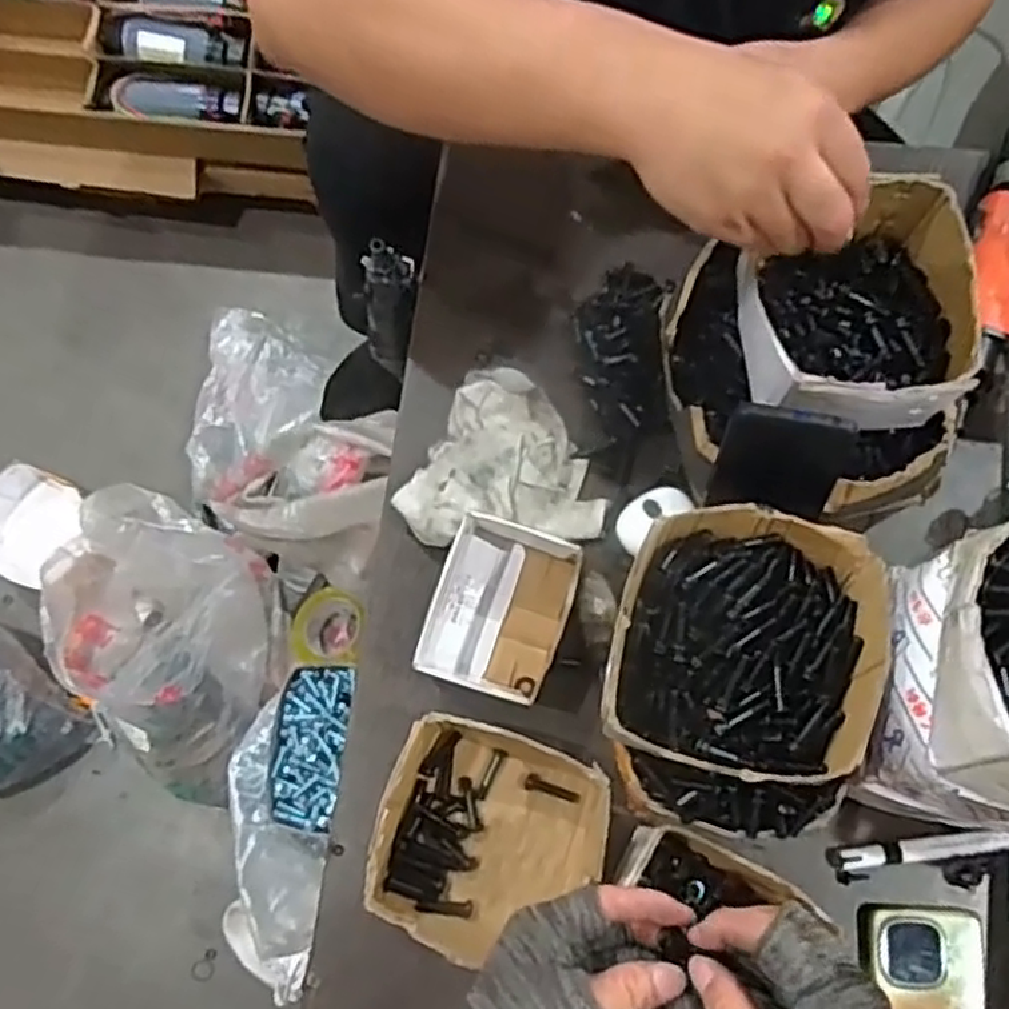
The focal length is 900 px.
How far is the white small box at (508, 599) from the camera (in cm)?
65.2
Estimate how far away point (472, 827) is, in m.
0.579
